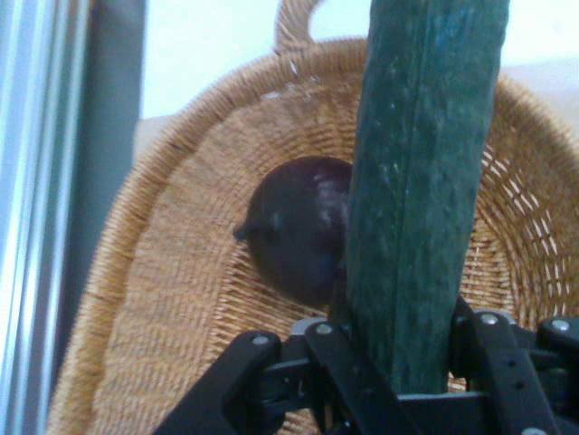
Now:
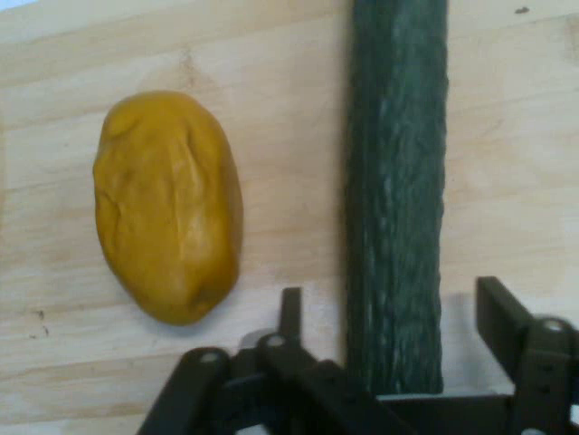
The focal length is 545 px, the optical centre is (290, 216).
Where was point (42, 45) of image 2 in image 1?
out of view
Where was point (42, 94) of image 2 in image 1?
out of view
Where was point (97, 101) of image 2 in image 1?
out of view
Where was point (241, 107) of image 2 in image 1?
out of view
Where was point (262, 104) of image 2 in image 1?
out of view
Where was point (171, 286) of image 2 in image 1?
out of view
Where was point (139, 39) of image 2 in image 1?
out of view
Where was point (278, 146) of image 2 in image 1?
out of view
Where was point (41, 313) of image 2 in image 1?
out of view
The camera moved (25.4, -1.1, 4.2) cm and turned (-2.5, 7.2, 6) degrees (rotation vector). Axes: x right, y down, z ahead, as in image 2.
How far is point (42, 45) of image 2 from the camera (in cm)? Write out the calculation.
In image 1: out of view, so can't triangulate
Estimated depth ≈ 28.6 cm
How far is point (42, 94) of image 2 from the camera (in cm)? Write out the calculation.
In image 1: out of view, so can't triangulate
Estimated depth ≈ 28.1 cm
